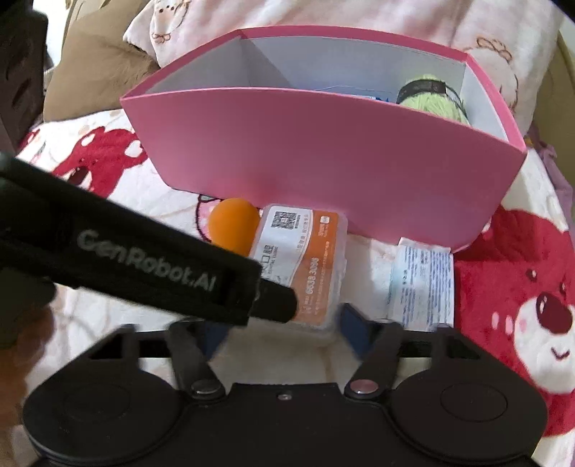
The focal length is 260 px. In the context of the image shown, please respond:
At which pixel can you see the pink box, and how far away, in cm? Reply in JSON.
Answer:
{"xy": [323, 151], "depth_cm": 14.5}

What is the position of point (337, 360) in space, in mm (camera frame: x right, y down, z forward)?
(31, 66, 147)

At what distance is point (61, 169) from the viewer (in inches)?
12.63

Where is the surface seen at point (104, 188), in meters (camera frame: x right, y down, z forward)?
(-0.225, -0.077, 0.270)

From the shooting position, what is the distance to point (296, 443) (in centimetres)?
4.2

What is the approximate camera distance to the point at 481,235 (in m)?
0.178

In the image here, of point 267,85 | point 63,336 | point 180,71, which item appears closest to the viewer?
point 63,336

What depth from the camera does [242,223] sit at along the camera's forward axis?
182 millimetres

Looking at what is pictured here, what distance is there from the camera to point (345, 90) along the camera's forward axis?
0.284 meters

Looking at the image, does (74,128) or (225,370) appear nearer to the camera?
(225,370)

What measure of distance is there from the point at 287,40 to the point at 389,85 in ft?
0.438

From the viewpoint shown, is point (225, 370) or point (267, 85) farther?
point (267, 85)

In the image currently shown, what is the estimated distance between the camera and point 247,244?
18.2 centimetres

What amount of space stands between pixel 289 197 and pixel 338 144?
66mm

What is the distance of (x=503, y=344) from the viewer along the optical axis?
12.9cm

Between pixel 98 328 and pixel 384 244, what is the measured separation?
0.234 metres

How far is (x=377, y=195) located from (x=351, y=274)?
57 mm

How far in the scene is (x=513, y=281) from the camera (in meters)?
0.150

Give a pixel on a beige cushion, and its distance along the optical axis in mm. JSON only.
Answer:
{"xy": [93, 72], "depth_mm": 369}
